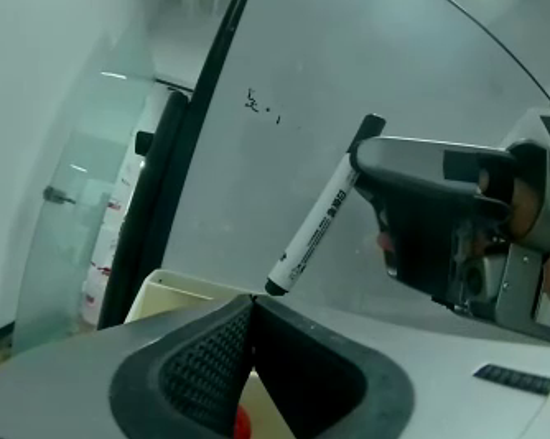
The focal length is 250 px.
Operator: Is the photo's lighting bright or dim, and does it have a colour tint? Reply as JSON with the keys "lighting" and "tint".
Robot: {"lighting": "dim", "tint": "greenish"}
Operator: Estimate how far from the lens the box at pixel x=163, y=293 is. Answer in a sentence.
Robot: Relative to the camera, the box at pixel x=163, y=293 sits at a depth of 0.17 m.
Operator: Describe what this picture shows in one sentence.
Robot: A camera on a gripper looks out at a second robot gripper holding a white and black marker in front of a pale board with a few dark marks on it.
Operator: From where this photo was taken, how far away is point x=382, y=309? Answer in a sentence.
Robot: The distance from the camera to point x=382, y=309 comes out to 0.29 m.
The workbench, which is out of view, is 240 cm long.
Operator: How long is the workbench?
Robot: 240 cm
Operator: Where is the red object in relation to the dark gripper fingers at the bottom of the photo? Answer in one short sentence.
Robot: The red object is partly hidden behind the dark gripper fingers.
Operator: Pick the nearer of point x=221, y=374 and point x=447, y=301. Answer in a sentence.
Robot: Of point x=221, y=374 and point x=447, y=301, nearest the camera position is point x=221, y=374.
